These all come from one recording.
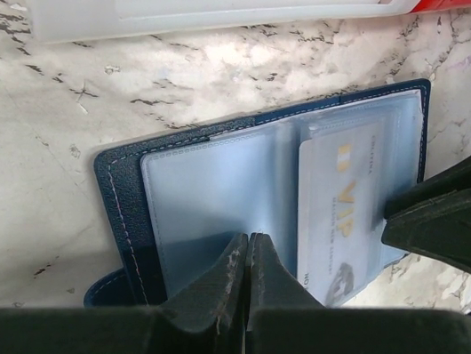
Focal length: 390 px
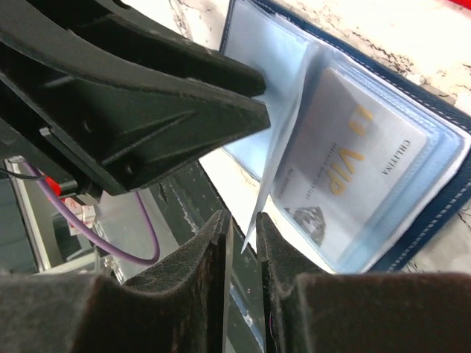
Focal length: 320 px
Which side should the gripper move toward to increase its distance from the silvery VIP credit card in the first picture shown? left
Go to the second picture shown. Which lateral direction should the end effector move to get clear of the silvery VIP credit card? left
